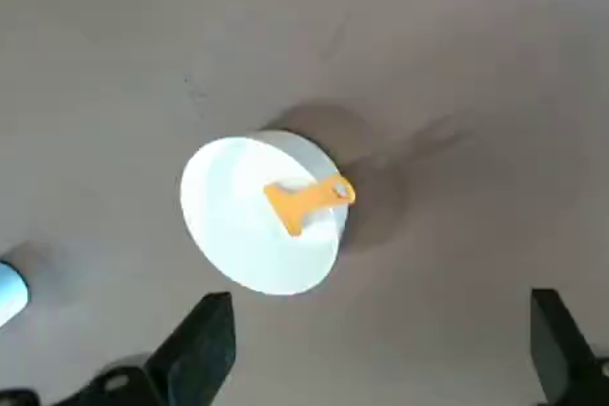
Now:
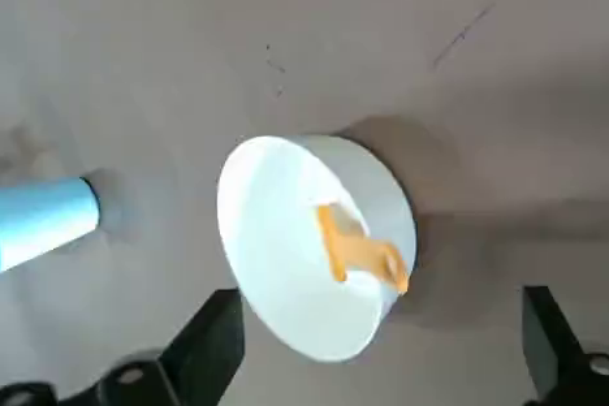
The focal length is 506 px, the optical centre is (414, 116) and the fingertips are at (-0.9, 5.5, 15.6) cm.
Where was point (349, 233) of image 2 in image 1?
[297, 192]
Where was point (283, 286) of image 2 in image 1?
[252, 256]
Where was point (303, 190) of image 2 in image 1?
[251, 179]
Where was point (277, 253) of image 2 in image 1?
[241, 233]
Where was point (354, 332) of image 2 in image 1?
[317, 264]
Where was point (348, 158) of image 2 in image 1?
[283, 138]
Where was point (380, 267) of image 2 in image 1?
[331, 195]
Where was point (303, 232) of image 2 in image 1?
[258, 212]
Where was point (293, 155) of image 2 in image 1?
[239, 149]
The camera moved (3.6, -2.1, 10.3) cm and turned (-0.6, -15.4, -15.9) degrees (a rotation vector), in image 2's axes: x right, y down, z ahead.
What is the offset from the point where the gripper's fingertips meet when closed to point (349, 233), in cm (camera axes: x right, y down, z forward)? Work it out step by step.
Same point in image 1: (297, 192)
Lens distortion: small
With the camera's turn undone = (297, 192) rotated by (0.6, 15.4, 15.9) degrees = (418, 169)
Shift in x = 418 - 349 = 69 px
Pixels from centre = 418 - 414 = 4 px
Depth = (focal length * move right - pixels from centre * move ahead) / shift = (506 * 3.6 - 4 * 10.3) / 69 = (1821.6 - 41.2) / 69 = 1780.4 / 69 = 25.8 cm
Right of the camera = (x - centre x) * depth / focal length = (349 - 414) * 25.8 / 506 = -3.3 cm
Down from the camera = (y - centre y) * depth / focal length = (233 - 116) * 25.8 / 506 = 6.0 cm
Offset = (right, down, depth) - fingertips = (-3.3, 6.0, 25.8) - (-0.9, 5.5, 15.6) = (-2.4, 0.5, 10.2) cm
Would the fingertips close on that exact spot? no
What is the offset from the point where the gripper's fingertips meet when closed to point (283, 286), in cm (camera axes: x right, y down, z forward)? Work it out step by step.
Same point in image 1: (252, 256)
Lens distortion: small
With the camera's turn undone = (252, 256) rotated by (0.6, 15.4, 15.9) degrees = (363, 214)
Shift in x = 363 - 283 = 80 px
Pixels from centre = 363 - 414 = -51 px
Depth = (focal length * move right - pixels from centre * move ahead) / shift = (506 * 3.6 - (-51) * 10.3) / 80 = (1821.6 - (-525.3)) / 80 = 2346.9 / 80 = 29.3 cm
Right of the camera = (x - centre x) * depth / focal length = (283 - 414) * 29.3 / 506 = -7.6 cm
Down from the camera = (y - centre y) * depth / focal length = (286 - 116) * 29.3 / 506 = 9.8 cm
Offset = (right, down, depth) - fingertips = (-7.6, 9.8, 29.3) - (-0.9, 5.5, 15.6) = (-6.7, 4.3, 13.7) cm
Would the fingertips close on that exact spot? no
